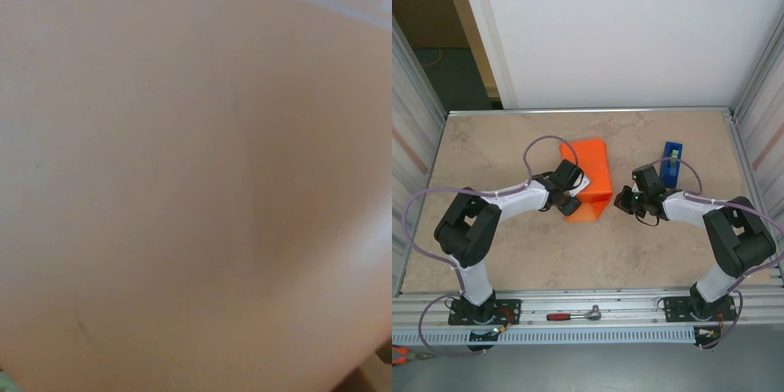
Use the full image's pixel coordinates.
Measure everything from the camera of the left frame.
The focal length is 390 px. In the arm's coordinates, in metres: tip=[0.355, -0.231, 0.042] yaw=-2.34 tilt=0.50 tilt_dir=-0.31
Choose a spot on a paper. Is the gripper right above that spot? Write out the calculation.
Paper: at (201, 175)
Spot straight below the gripper: (200, 312)
Gap right in the image ≈ 0.013 m
Gap up in the image ≈ 0.034 m
Image right, in the arm's axes = (cos(yaw), sin(yaw)) = (cos(-2.34), sin(-2.34)) = (-0.696, -0.718)
Image up, in the arm's axes = (-sin(yaw), cos(yaw)) = (0.718, -0.696)
Move = gap right · image right + gap up · image up = 0.013 · (-0.696, -0.718) + 0.034 · (0.718, -0.696) = (0.015, -0.033) m
Goal = tip + move = (0.355, -0.231) + (0.015, -0.033) = (0.370, -0.264) m
Distance to move = √(0.015² + (-0.033)²) = 0.036 m
Lined up (within 0.02 m)? 0.036 ≥ 0.02, so no
